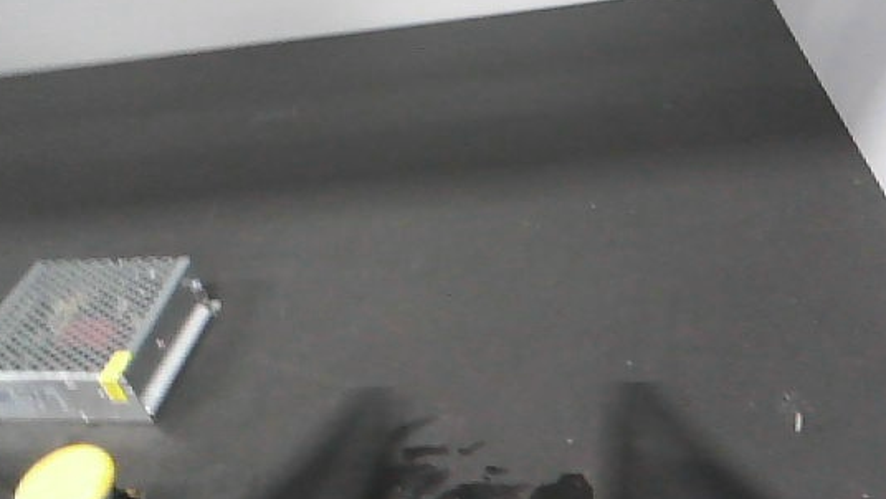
Fingertips: closer than 51 cm to the yellow button seen at x=65, y=491? Yes
